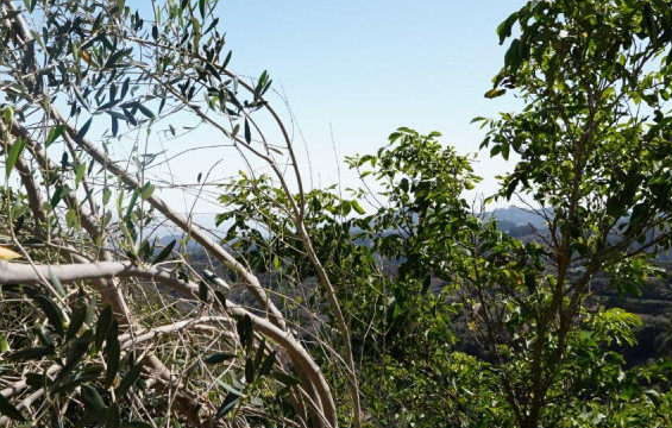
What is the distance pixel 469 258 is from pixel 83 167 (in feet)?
10.9

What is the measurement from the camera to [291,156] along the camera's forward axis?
104 inches

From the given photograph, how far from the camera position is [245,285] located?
2.26 meters

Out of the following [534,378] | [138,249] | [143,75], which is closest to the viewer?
[138,249]

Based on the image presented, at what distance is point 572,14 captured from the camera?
12.8 ft

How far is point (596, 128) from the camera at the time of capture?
416cm

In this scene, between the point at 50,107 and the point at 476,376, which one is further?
the point at 476,376

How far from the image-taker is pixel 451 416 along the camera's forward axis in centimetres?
430

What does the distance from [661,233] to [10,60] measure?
12.0 ft

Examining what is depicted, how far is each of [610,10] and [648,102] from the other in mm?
532

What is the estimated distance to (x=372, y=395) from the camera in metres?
3.73

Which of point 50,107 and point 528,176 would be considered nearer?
point 50,107

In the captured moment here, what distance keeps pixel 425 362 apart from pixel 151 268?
3.21 metres

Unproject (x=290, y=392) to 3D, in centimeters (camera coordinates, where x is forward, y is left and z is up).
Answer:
(217, 14, -52)

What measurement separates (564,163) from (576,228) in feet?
1.25

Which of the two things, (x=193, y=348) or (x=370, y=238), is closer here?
(x=193, y=348)

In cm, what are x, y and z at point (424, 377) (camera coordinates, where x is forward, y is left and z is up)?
(448, -49, -95)

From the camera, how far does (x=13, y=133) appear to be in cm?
211

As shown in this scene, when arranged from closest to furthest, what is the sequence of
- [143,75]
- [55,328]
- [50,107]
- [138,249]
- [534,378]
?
[55,328] → [138,249] → [50,107] → [143,75] → [534,378]

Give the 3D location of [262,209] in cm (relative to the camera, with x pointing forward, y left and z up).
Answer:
(383, 40, 3)

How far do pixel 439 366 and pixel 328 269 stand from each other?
0.90 metres

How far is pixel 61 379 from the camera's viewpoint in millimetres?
1409

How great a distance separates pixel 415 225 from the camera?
4.70 metres
